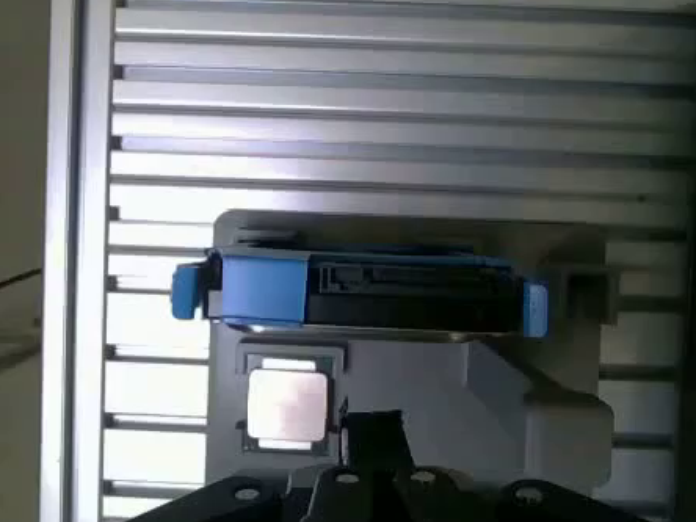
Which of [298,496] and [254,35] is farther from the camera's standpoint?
[254,35]

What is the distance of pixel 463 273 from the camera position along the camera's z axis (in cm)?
19.7

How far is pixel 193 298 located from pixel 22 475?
115.9 centimetres

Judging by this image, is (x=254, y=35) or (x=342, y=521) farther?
(x=254, y=35)

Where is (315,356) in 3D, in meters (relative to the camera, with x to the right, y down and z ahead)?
(-0.017, 0.051, 0.331)

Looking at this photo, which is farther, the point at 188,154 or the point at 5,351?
the point at 5,351

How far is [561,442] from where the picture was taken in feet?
0.682

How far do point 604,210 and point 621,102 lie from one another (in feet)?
0.197

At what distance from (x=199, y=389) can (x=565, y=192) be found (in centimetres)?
23.0

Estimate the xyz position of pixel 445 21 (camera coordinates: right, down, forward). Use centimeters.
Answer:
(5.3, -13.1, 33.9)

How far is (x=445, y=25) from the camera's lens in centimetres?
33.9

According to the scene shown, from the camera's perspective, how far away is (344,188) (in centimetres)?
34.2

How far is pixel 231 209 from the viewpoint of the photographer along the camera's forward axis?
0.340 meters

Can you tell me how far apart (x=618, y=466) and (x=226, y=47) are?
319 mm

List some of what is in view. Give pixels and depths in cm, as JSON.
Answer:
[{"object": "disk", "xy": [362, 295], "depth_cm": 19.3}]

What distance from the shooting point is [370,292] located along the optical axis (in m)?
0.193

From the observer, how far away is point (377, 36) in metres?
0.339

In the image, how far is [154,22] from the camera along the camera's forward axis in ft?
1.106
